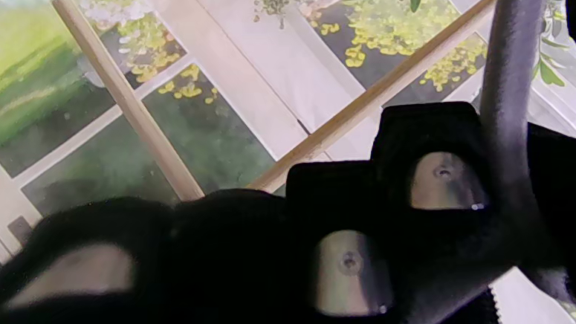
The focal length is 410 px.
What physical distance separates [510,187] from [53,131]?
1.513 ft

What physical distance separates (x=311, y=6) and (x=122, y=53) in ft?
0.702

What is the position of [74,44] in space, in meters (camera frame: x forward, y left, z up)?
(0.457, 0.224, 0.127)

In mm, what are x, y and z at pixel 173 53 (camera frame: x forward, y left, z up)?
(454, 122, 118)

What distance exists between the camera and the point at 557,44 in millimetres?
490

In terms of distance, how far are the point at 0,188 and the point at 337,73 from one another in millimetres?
358

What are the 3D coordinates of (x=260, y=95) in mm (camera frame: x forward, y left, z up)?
(447, 29, 73)

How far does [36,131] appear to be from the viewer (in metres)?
0.449

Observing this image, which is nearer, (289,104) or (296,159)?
(296,159)

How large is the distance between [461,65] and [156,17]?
358mm

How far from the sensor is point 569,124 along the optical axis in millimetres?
467

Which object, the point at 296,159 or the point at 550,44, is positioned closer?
the point at 296,159

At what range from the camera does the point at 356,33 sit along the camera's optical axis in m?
0.465

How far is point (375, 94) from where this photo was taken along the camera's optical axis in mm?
273

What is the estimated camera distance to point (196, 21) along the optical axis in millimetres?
460

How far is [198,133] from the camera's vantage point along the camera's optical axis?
0.440m

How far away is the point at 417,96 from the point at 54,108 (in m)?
0.387

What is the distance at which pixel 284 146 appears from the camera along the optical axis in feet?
1.434

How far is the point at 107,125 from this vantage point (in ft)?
1.465

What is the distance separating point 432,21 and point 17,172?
481 millimetres
